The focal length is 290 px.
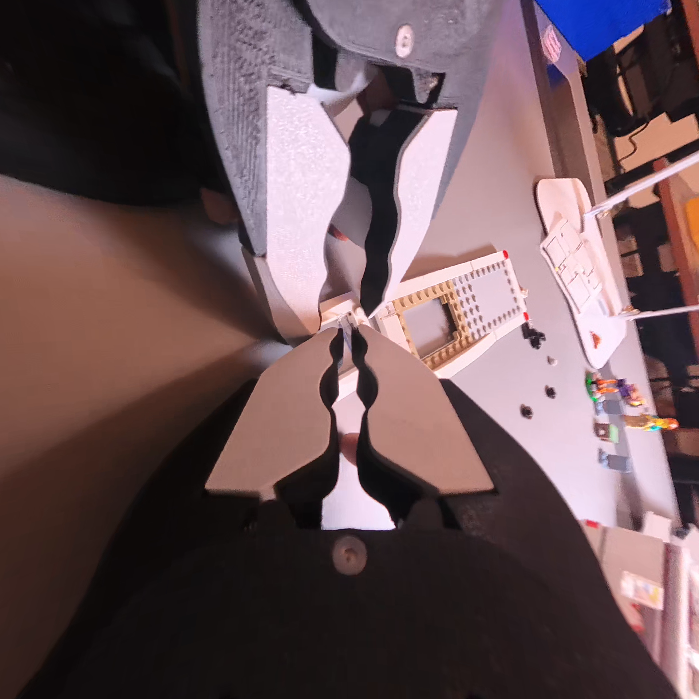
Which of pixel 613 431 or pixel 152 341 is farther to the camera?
pixel 613 431

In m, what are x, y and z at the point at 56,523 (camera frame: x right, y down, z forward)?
(-0.089, 0.053, 0.089)

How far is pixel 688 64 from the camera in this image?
3.574 feet

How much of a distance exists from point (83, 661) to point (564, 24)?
0.764 metres

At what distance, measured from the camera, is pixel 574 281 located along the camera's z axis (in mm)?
330

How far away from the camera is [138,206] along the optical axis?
113 mm

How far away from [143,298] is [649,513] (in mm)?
481

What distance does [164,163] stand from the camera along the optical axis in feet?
0.354

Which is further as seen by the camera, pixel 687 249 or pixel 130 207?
pixel 687 249

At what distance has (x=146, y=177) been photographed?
0.106 m

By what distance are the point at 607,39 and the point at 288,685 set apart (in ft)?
2.670

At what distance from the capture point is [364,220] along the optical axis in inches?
5.58

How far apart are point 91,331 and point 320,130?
0.099 metres

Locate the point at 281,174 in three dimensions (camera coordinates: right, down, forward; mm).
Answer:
(-19, -48, 80)

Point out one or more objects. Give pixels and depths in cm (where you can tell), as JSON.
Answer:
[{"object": "model", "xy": [484, 291], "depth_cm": 22.7}, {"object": "pane", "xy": [346, 329]}]

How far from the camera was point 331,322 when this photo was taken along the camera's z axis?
0.150 meters

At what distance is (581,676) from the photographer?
3.8cm

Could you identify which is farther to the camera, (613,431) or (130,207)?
(613,431)
